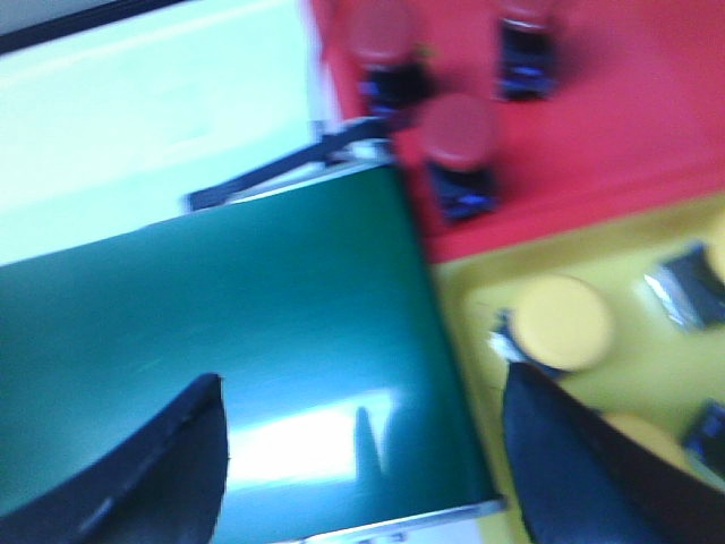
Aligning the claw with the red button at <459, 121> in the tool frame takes 4.2 cm right and 4.0 cm up.
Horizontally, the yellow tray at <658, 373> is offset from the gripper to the right.
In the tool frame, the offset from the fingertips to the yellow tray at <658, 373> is 15.0 cm right, 8.6 cm down and 15.3 cm forward.
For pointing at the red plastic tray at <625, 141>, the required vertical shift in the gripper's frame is up.
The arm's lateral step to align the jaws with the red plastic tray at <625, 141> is 14.9 cm right.
